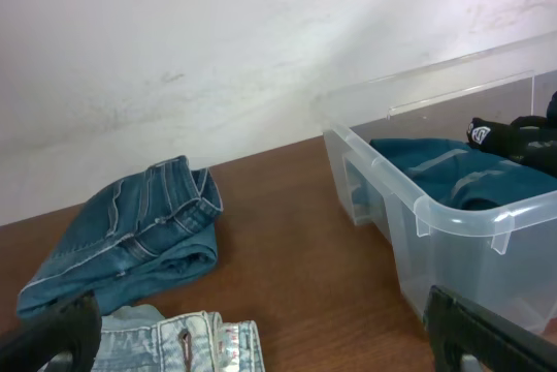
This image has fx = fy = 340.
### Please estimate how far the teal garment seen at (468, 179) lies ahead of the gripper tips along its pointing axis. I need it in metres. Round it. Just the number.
0.18

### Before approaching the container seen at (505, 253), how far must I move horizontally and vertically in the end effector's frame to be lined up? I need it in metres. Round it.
0.13 to the right and 0.04 down

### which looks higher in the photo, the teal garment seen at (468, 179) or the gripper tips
the teal garment seen at (468, 179)

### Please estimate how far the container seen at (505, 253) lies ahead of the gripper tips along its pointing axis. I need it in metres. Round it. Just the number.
0.08

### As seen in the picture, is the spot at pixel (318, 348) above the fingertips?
no

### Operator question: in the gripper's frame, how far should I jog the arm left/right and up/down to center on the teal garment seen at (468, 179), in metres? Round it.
0.17 to the right and 0.05 down

